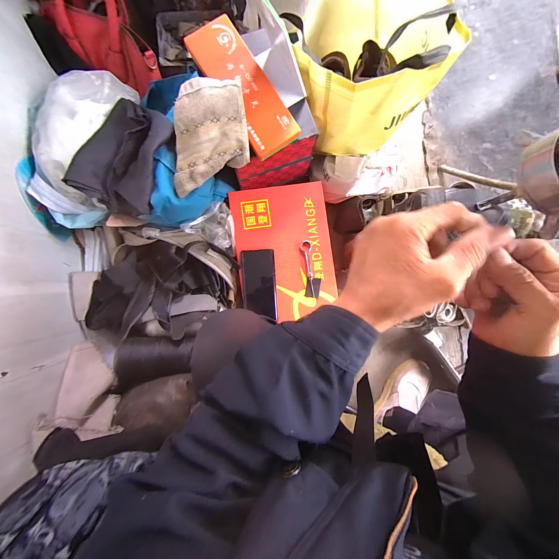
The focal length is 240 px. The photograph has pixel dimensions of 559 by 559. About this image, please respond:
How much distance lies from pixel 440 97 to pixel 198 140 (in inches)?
28.44

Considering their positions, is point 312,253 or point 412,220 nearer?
point 412,220

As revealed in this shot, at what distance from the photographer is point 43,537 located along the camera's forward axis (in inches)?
10.45

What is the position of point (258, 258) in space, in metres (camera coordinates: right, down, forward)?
(-0.047, -0.047, 0.532)

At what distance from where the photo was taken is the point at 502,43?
0.690 metres

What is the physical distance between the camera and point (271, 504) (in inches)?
6.81

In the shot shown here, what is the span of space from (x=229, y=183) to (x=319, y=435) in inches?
19.52

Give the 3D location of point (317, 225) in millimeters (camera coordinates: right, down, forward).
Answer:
(87, -125, 555)

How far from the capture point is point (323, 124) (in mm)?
494

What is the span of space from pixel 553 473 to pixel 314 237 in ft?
1.507

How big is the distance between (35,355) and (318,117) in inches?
26.67

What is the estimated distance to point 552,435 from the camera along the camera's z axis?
202 mm

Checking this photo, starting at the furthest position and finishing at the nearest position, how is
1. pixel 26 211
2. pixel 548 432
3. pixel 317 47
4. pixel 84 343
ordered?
1. pixel 317 47
2. pixel 84 343
3. pixel 26 211
4. pixel 548 432

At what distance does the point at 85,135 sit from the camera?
430 mm

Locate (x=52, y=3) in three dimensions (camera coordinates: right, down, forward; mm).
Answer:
(-408, -495, 435)

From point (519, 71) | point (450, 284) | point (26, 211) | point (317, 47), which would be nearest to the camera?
point (450, 284)

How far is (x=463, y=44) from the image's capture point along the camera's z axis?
1.309 ft

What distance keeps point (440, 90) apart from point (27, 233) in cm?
104.5

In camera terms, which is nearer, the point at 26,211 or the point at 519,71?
the point at 26,211

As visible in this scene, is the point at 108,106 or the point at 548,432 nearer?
the point at 548,432

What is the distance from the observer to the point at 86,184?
41.1cm

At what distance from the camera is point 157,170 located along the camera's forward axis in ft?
1.397

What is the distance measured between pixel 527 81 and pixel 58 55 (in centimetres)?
120.1
